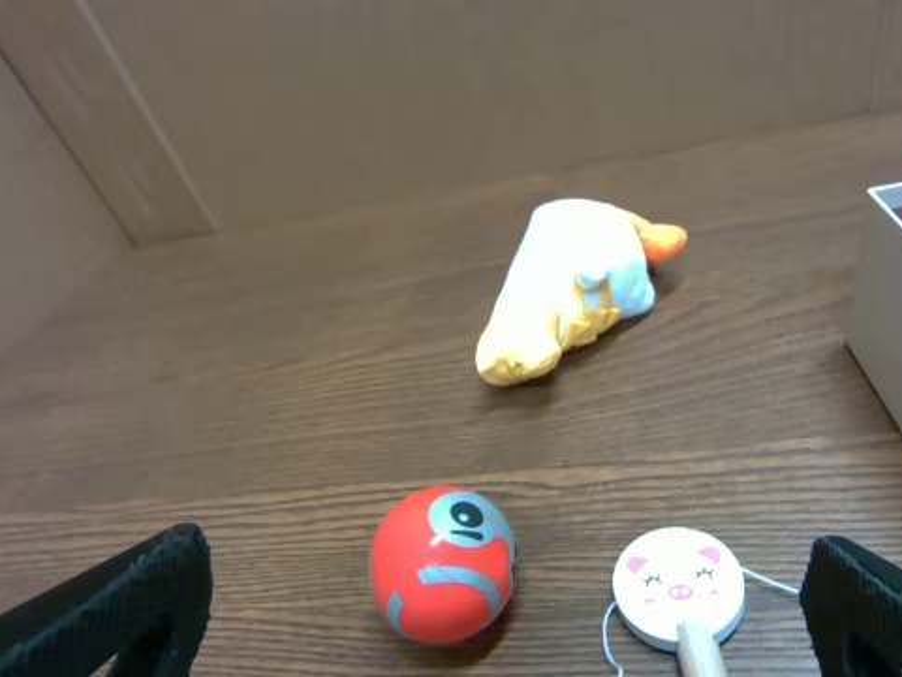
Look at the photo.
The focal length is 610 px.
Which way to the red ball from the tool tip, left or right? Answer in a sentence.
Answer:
The side of the gripper that the red ball is on is the left.
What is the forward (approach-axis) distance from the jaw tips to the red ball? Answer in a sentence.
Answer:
The remaining forward travel before the fingers are even with the red ball is 9.5 cm.
